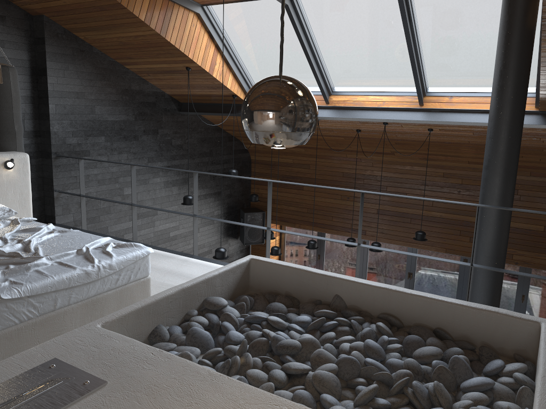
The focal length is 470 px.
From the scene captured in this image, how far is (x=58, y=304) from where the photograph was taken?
2613 mm

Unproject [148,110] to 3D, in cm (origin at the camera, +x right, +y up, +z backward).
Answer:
(-195, 146, -740)

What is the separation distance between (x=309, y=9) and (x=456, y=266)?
5.44m

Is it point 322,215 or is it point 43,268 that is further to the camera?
point 322,215

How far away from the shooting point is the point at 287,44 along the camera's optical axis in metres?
6.26

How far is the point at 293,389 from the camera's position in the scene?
1.99 m

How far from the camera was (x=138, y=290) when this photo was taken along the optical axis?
3117 millimetres

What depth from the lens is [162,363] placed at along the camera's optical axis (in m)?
1.83

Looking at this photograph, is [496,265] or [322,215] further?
[322,215]

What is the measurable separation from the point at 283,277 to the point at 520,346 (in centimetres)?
138

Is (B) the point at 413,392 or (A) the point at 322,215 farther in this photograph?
(A) the point at 322,215

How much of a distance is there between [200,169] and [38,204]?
10.1 feet

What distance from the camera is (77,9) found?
17.8 feet

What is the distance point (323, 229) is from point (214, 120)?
3.02 meters

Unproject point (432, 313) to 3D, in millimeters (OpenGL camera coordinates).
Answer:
(873, -603, -2592)

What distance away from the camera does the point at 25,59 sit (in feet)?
19.1

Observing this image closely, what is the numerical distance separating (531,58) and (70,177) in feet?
18.1

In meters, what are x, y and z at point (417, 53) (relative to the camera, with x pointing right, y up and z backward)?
(1.67, 1.74, -5.47)

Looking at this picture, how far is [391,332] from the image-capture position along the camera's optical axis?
8.22 ft

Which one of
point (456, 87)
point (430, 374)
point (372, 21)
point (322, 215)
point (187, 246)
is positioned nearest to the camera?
point (430, 374)

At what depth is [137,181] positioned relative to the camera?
24.3 ft

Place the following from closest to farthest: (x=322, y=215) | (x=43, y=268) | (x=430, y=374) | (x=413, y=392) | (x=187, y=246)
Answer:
(x=413, y=392)
(x=430, y=374)
(x=43, y=268)
(x=187, y=246)
(x=322, y=215)

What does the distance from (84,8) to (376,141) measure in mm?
4658
